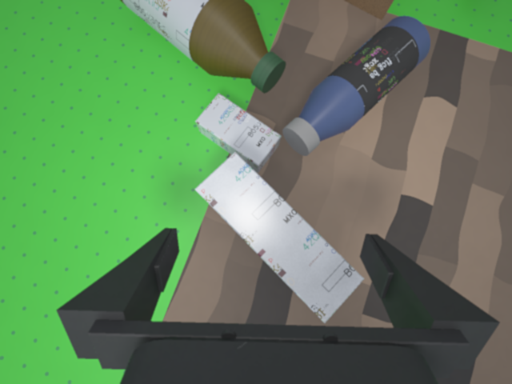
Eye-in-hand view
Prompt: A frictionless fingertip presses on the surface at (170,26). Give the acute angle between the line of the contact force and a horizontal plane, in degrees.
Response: 24

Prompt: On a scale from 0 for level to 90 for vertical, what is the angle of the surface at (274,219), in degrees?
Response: 0

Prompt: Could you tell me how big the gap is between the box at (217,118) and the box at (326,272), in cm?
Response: 1.1

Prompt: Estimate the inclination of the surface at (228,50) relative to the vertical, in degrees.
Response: 40

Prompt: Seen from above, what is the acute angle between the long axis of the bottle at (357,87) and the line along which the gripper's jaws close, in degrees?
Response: 45

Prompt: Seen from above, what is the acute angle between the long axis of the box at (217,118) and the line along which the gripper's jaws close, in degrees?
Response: 34

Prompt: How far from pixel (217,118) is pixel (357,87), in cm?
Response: 11.4

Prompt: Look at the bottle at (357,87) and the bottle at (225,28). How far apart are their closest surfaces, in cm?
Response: 3.0

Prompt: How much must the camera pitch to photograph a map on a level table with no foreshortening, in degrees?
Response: 11

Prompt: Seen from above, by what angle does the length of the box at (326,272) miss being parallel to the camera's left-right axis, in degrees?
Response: 45

